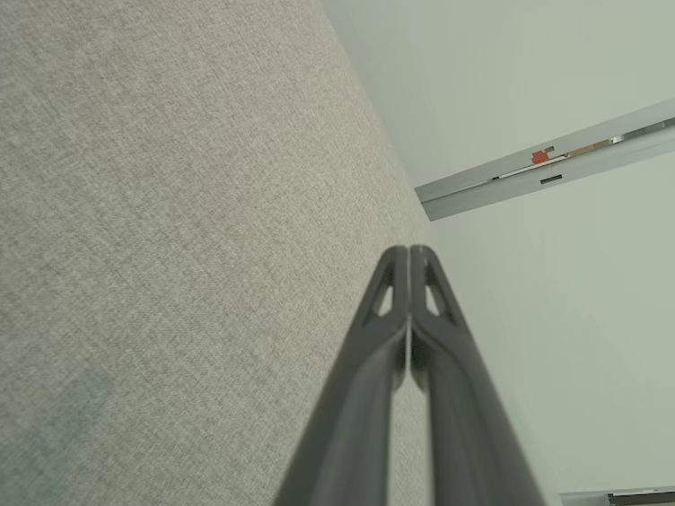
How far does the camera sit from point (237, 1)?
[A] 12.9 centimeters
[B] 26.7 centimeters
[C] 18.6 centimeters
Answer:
B
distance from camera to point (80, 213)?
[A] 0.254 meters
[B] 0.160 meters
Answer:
B
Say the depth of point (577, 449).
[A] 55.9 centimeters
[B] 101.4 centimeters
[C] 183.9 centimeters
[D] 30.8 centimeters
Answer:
B
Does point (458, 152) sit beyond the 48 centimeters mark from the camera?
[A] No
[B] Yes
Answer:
B
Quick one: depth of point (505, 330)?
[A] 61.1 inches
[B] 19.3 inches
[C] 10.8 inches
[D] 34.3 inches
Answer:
D
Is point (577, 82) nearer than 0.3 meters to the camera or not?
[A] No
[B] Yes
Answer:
A
